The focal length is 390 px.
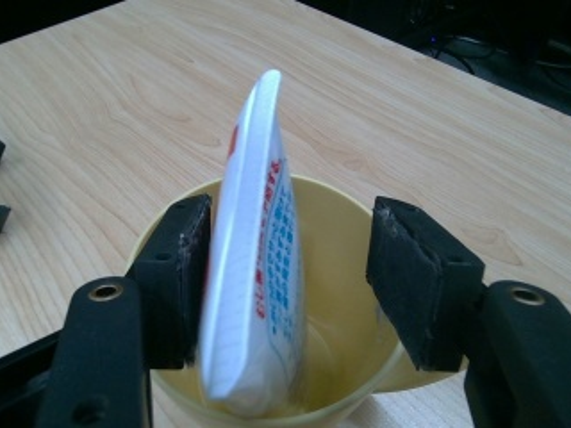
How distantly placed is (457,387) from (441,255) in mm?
154

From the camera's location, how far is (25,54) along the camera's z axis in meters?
0.380

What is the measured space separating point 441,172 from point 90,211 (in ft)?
0.826

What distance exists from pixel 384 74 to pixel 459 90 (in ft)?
0.223

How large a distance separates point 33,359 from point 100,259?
186mm

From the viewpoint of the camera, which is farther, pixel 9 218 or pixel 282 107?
pixel 282 107

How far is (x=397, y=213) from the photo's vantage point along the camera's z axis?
0.095 metres

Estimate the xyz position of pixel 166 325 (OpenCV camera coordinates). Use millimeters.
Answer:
(-23, 22, 73)

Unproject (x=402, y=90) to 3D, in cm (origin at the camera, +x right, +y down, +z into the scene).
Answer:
(10.5, -11.2, 35.8)

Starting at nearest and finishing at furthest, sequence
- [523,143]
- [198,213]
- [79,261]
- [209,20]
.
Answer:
[198,213] → [79,261] → [523,143] → [209,20]

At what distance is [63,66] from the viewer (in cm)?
36.7

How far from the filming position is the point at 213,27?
0.424 m

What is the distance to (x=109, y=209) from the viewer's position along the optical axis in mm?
258

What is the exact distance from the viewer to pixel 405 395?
0.633 feet

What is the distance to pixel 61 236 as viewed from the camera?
24.3 centimetres

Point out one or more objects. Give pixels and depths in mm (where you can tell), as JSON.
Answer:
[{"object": "yellow cup", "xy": [338, 337], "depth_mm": 178}, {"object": "white tube", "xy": [257, 268]}]

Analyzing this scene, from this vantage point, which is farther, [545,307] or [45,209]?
[45,209]

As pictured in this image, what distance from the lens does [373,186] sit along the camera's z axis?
0.922 feet
